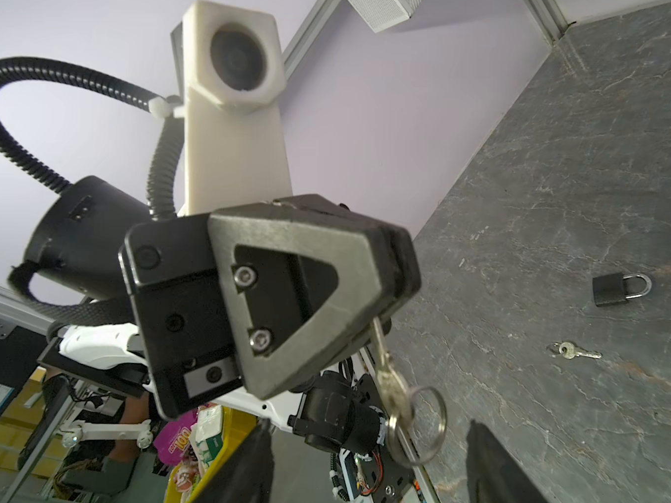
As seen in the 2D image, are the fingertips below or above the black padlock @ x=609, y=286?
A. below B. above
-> A. below
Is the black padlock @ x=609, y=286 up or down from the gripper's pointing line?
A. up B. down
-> B. down
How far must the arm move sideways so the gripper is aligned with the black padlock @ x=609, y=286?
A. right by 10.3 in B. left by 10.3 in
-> A. right by 10.3 in
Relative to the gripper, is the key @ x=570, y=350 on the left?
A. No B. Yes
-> A. No
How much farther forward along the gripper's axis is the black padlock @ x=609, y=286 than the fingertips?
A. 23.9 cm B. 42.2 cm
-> A. 23.9 cm
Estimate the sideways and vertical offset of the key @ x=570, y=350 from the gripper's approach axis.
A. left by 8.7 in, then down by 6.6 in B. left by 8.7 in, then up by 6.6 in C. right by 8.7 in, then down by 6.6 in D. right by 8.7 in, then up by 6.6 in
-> C. right by 8.7 in, then down by 6.6 in
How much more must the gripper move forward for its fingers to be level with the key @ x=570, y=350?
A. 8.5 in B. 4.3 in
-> A. 8.5 in
